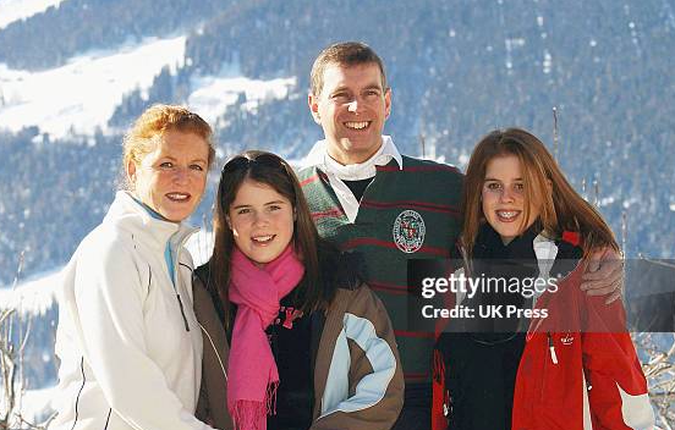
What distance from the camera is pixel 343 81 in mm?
4700

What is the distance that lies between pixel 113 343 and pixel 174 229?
0.49 meters

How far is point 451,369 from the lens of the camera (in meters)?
4.31

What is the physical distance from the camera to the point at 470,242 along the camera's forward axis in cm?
444

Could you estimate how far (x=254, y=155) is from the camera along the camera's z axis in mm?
4227

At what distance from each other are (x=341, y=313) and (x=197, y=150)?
73 cm

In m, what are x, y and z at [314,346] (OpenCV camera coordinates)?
(-0.08, 0.44, 4.09)

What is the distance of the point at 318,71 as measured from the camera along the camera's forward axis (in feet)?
15.8

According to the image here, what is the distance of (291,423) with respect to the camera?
4.07m

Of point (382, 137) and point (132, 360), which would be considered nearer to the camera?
point (132, 360)

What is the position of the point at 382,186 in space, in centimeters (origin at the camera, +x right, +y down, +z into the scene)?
(17, -11, 457)

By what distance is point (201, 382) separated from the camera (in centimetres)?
409

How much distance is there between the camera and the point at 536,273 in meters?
4.33

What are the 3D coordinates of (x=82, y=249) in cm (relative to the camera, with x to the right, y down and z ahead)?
(-81, 11, 388)

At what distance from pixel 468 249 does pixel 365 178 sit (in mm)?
492

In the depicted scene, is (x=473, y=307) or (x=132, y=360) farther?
(x=473, y=307)

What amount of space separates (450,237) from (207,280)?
0.93 metres

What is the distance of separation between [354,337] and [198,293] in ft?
1.80

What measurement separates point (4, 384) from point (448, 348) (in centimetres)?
244

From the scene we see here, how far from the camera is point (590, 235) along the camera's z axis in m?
4.28
